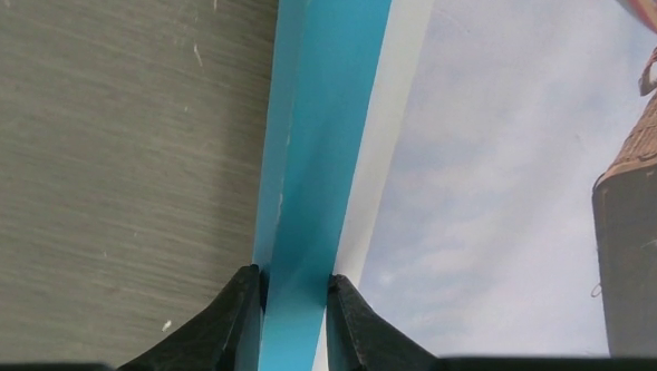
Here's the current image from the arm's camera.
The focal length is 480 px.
How far away from the viewer does the spot at <68, 335> sit? No need to be exact. Seen from the camera, the spot at <68, 335> lies at a depth of 0.24 m.
Roughly how much farther back than the spot at <386, 347> is the spot at <440, 100>? No need to be exact. Seen from the camera, the spot at <440, 100> lies further off than the spot at <386, 347> by about 0.11 m.
Which is nearer to the camera, would you say: the spot at <310, 41> or the spot at <601, 157>? Of the spot at <310, 41> and the spot at <601, 157>, the lower depth value goes to the spot at <310, 41>.
